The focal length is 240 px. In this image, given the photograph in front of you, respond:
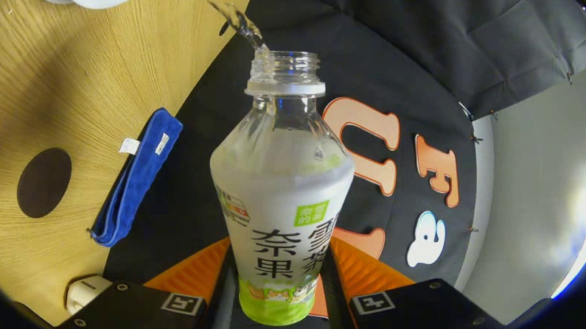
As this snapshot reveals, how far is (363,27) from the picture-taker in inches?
29.57

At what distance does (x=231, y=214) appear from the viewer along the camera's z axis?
0.276ft

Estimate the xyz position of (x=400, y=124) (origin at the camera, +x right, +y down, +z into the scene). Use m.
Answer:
(0.367, -0.141, 0.733)

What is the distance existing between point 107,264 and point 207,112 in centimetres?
51.4

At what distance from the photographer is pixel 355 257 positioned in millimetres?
111

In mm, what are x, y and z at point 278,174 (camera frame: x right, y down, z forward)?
(-4, 3, 71)

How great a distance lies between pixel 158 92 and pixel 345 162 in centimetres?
40.9

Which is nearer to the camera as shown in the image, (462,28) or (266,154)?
(266,154)

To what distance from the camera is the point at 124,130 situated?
300 millimetres

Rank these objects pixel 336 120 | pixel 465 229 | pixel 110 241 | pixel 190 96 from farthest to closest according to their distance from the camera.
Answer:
pixel 465 229 → pixel 336 120 → pixel 190 96 → pixel 110 241

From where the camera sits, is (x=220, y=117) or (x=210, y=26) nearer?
(x=210, y=26)

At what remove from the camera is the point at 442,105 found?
887 mm

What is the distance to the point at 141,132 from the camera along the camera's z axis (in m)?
0.366

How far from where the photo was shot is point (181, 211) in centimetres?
47.6

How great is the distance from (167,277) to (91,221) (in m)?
0.350

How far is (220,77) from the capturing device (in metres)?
0.557

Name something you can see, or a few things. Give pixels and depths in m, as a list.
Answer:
- bottle (281, 193): 0.070 m

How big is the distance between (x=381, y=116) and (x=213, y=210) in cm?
57.7
